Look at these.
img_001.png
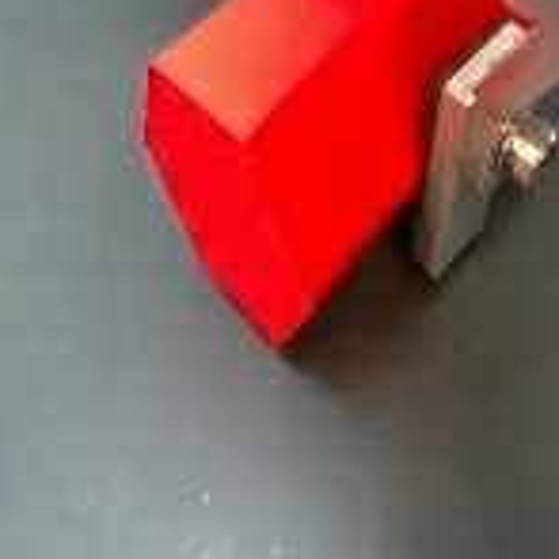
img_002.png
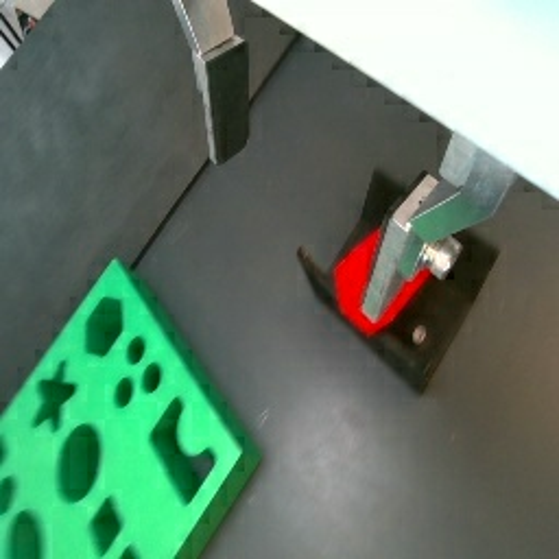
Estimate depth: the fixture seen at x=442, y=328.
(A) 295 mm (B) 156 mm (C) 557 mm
A
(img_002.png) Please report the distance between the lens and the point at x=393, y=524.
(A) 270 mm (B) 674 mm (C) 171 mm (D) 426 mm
A
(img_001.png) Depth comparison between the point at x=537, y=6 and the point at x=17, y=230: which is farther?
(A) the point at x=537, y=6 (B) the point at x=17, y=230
B
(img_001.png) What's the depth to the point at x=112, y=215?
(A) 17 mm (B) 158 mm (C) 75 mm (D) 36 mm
B
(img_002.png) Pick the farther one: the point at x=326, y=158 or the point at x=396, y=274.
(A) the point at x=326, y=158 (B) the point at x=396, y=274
A
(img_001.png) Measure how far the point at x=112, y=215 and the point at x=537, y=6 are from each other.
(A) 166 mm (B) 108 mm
B
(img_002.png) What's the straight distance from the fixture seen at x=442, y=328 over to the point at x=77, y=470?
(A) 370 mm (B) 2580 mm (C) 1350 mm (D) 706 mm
A
